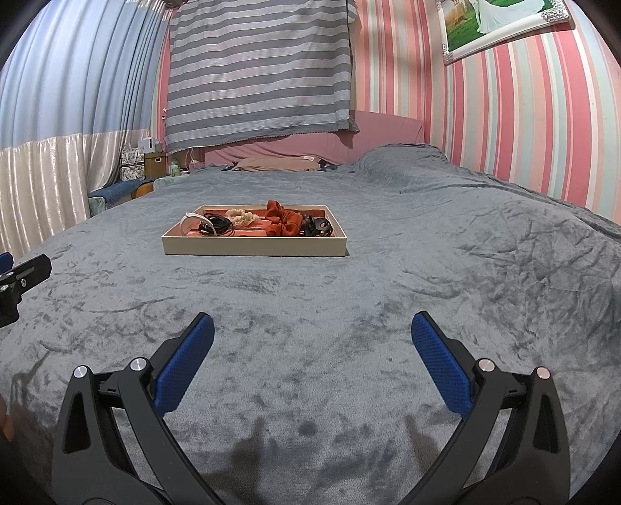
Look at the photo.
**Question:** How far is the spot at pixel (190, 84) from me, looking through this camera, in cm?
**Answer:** 162.3 centimetres.

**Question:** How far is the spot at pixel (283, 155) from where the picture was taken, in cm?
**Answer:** 192.1 centimetres.

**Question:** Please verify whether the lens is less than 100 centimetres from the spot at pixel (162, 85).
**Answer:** No.

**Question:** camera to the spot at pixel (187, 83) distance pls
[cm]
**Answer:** 161.5 centimetres.

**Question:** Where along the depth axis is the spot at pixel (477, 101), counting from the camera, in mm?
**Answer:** 1050 millimetres.

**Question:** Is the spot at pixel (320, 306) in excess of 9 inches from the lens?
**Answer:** Yes.

